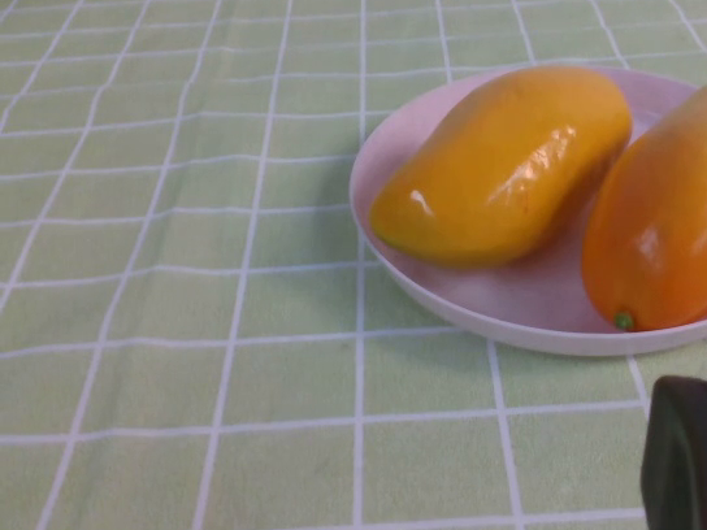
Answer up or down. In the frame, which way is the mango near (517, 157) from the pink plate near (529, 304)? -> Up
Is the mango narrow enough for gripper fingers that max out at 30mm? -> Nope
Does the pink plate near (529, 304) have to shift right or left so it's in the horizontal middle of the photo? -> Left
